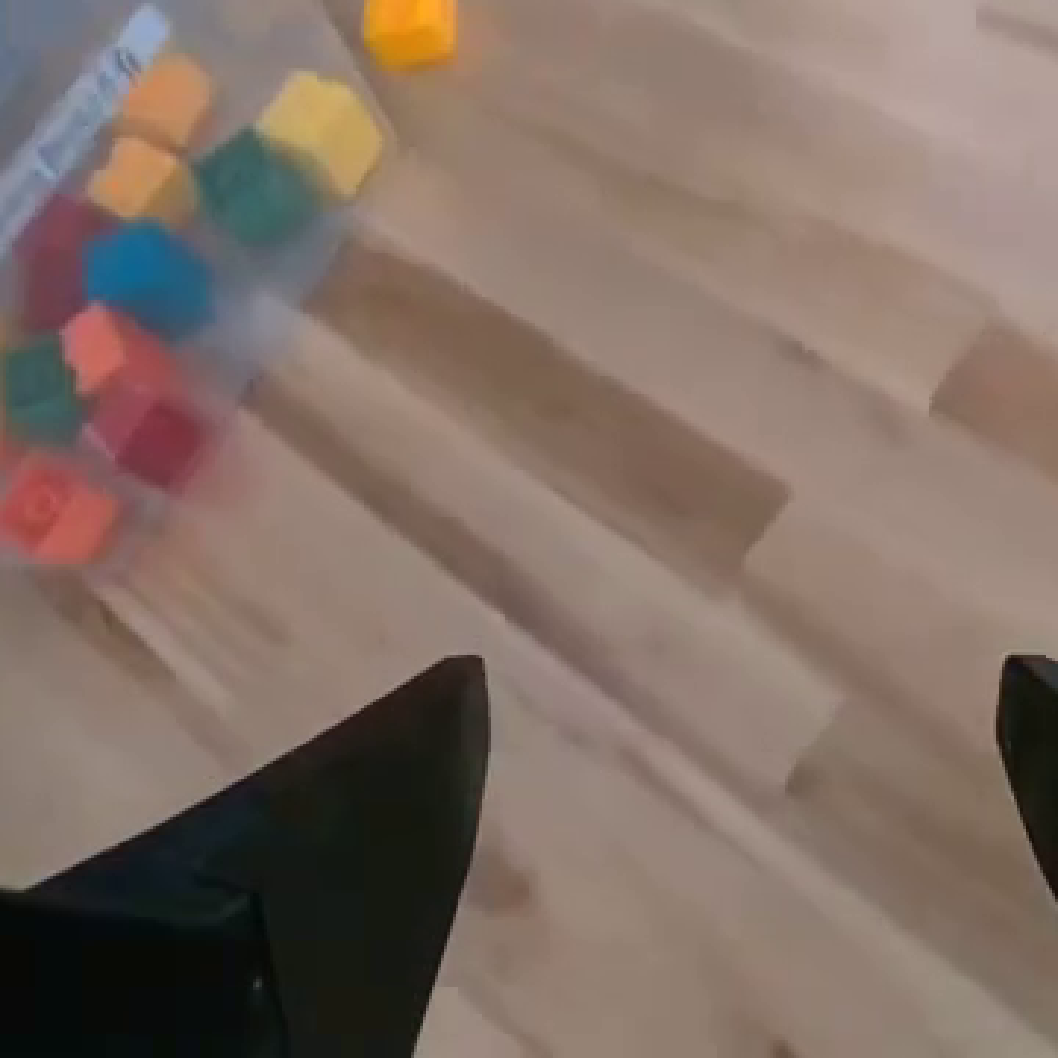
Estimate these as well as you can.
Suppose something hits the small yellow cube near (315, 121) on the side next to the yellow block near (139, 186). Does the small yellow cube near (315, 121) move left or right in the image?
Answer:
Right.
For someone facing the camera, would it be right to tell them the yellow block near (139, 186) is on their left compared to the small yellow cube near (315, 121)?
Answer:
No.
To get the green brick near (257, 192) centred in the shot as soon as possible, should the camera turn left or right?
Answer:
Left.
